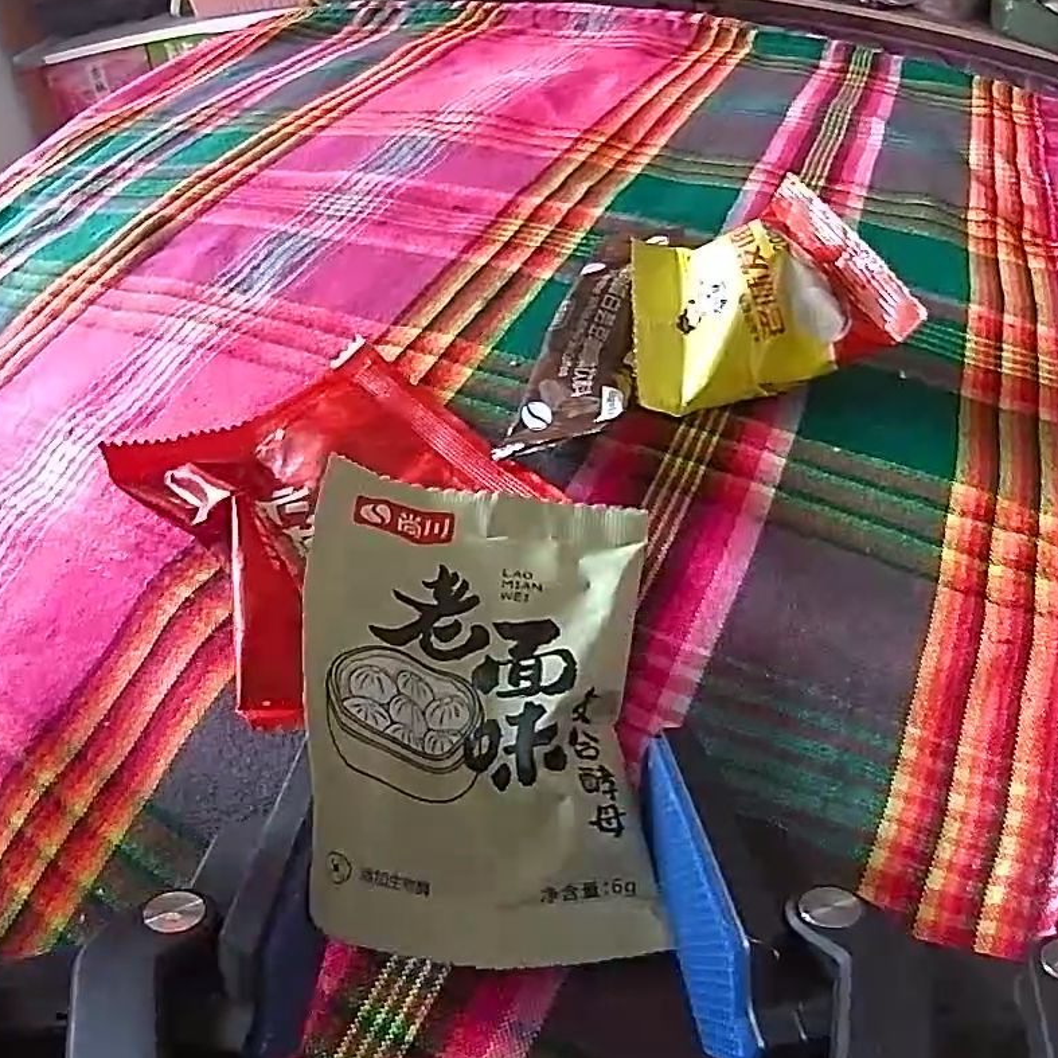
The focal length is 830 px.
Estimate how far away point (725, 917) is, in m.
0.075
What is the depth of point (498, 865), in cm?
10.6
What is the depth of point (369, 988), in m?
0.107
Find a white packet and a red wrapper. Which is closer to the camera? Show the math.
White packet: at (479, 830), depth ≈ 10.8 cm
Red wrapper: at (239, 484), depth ≈ 16.0 cm
Comparison: 10.8 < 16.0
Closer to the camera: white packet
